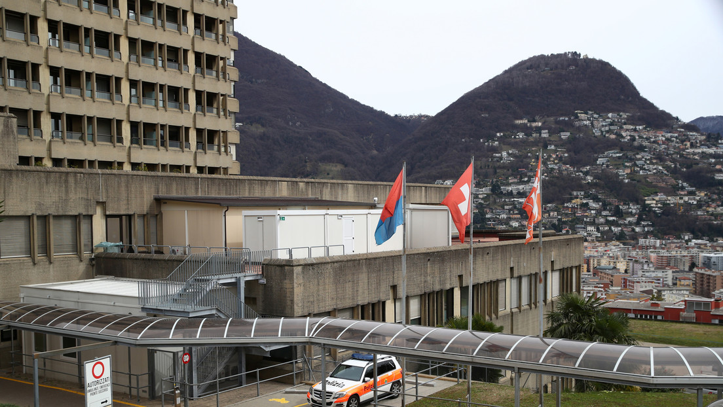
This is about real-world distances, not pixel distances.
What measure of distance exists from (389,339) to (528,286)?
2888 centimetres

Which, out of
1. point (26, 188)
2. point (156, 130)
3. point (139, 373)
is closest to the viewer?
point (139, 373)

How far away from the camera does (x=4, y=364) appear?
30734 millimetres

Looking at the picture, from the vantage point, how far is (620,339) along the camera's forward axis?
1163 inches

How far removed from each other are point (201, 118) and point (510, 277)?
31648 mm

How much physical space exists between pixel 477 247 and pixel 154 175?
774 inches

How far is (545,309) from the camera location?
48969mm

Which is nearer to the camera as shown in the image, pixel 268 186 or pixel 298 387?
pixel 298 387

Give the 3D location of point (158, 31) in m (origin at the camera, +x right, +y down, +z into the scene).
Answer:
(-16.95, -14.38, 52.59)

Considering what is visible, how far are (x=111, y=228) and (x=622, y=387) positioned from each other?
28003 millimetres

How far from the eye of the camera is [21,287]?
29953 mm

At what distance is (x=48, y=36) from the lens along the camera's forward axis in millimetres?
45406

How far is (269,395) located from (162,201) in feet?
51.7

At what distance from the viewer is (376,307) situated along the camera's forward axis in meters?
31.8

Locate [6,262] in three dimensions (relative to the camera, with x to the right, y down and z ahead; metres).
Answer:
(-17.26, 2.85, 30.61)

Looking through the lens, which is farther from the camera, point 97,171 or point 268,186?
point 268,186

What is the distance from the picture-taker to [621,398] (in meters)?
25.9

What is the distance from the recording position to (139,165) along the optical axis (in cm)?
5275

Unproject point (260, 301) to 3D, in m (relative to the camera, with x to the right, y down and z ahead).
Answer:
(-4.48, 4.39, 28.02)

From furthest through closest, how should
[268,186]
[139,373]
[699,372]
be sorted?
[268,186] → [139,373] → [699,372]

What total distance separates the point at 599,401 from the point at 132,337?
17883mm

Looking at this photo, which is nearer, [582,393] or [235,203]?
[582,393]

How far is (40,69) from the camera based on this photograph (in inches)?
1770
